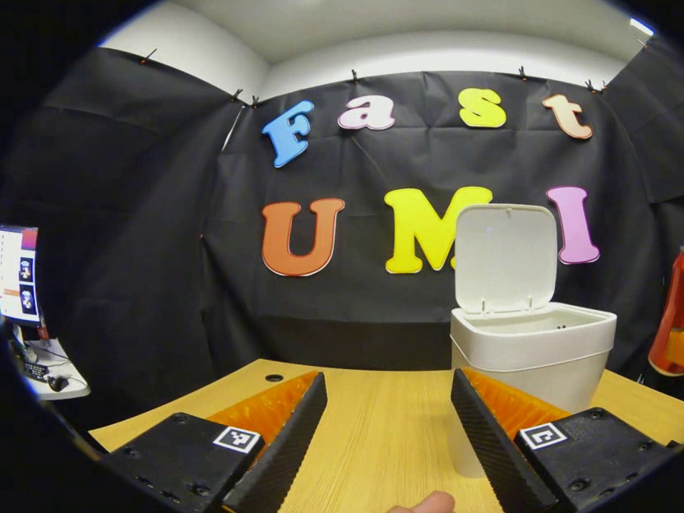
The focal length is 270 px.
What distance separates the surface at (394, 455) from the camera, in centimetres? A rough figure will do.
The surface at (394, 455) sits about 29 cm away.
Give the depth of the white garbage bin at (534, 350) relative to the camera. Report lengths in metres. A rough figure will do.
Approximately 0.19 m.
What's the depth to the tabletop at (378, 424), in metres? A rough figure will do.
It's about 0.40 m away.
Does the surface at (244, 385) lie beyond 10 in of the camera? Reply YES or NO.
YES
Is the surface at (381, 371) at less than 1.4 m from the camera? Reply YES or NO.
YES
